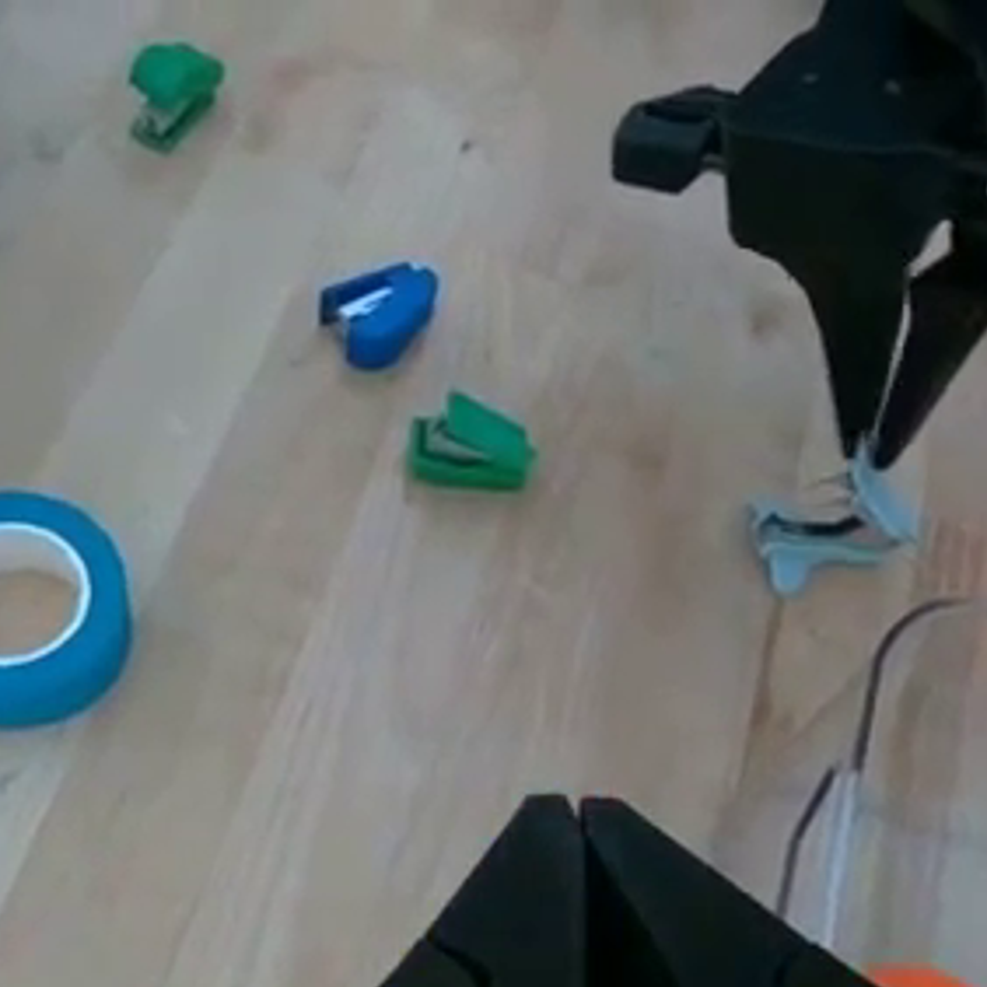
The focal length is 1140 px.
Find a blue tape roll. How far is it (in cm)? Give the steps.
Position in the image: (8, 533)
Opposite edges: (8, 491), (8, 726)
Size in the image = 726 - 491 = 235 px
Actual size ≈ 6.5 cm
Depth = focal length × actual size / size in the image = 1140 × 6.5 / 235 = 31.5 cm
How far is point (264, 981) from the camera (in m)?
0.298
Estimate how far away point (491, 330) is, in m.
0.399
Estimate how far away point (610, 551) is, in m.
0.373
